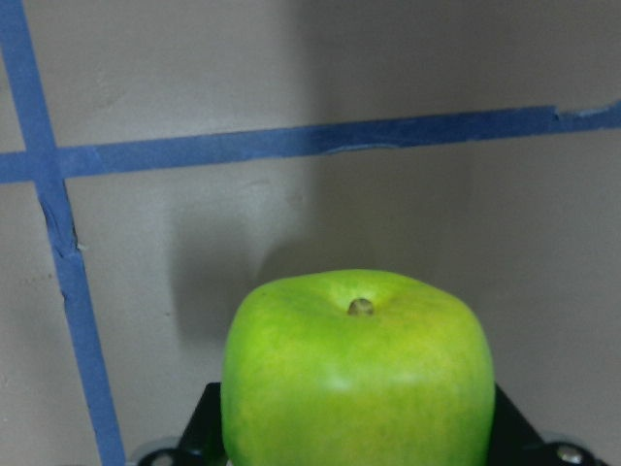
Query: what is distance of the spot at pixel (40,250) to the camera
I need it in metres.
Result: 0.157
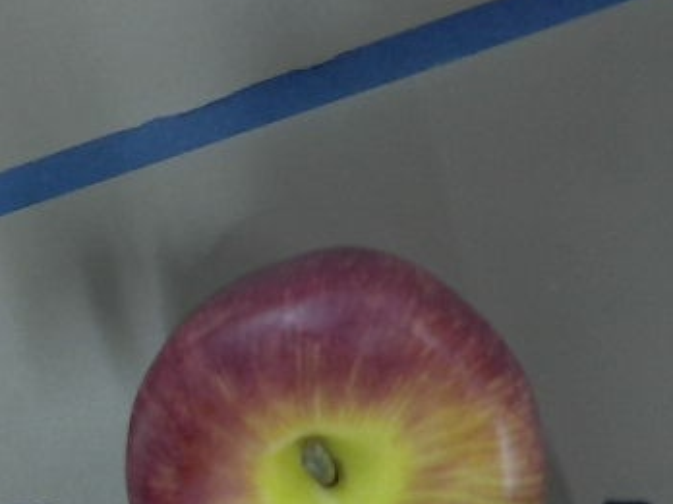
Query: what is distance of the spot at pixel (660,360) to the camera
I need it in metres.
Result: 0.212
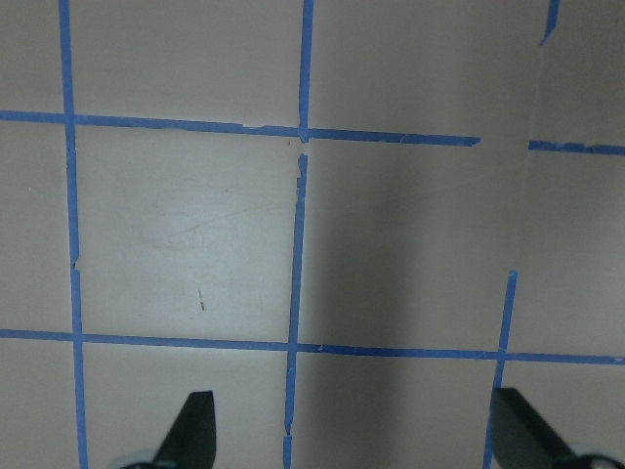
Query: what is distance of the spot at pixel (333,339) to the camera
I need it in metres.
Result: 0.514
